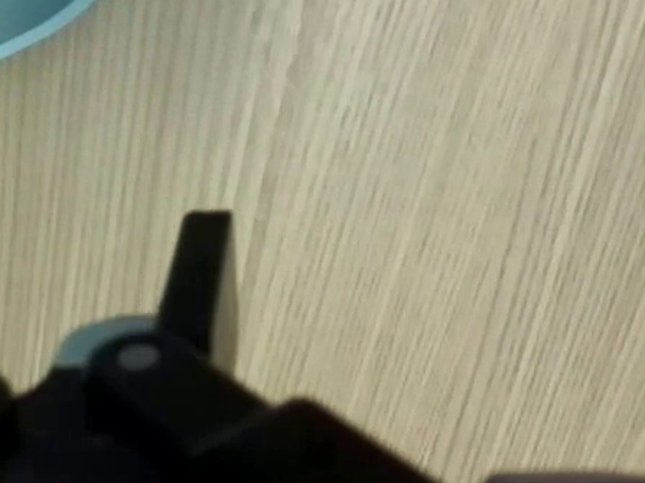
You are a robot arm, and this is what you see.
What's the z-distance of the point at (x=77, y=358) from the camera in m? Round it.
Answer:
0.12 meters
What's the z-distance of the point at (x=54, y=415) from the camera in m? Round it.
Answer:
0.11 meters
What's the z-distance of the point at (x=475, y=201) from the camera in m? Round it.
Answer:
0.35 meters
What's the z-distance of the point at (x=186, y=392) from the camera in m? Round it.
Answer:
0.11 meters
What's the z-distance of the point at (x=271, y=263) from the camera in m? Round it.
Answer:
0.36 meters
What's the z-distance of the point at (x=525, y=222) from the camera in m? Round it.
Answer:
0.36 meters
Please report the distance between the lens and the point at (x=486, y=124). I need it in m. Round it.
Answer:
0.33 meters
